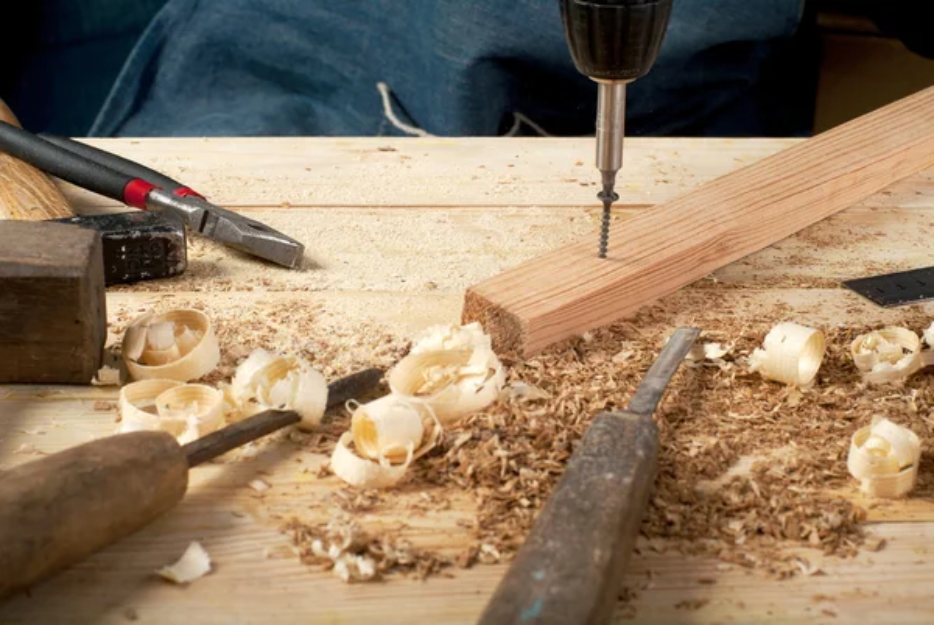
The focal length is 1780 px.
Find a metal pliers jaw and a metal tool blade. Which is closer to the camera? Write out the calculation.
Metal pliers jaw: at (229, 228), depth ≈ 84.7 cm
Metal tool blade: at (274, 420), depth ≈ 68.9 cm
Compare the depths: 68.9 < 84.7
Closer to the camera: metal tool blade
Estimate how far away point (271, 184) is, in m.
0.96
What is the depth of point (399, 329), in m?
0.79
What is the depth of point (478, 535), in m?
0.65
